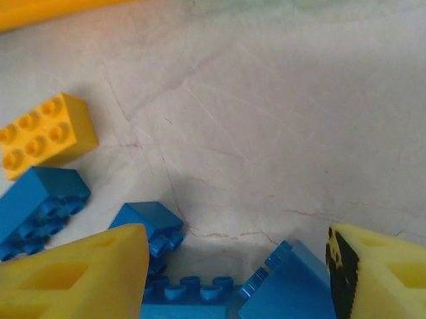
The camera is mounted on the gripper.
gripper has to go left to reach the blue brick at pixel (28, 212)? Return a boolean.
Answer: True
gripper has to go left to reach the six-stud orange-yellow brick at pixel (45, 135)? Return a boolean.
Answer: True
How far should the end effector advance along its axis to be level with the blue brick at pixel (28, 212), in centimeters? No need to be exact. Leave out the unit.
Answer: 6
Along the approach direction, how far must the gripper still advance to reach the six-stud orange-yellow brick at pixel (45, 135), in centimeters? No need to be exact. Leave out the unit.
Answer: 9
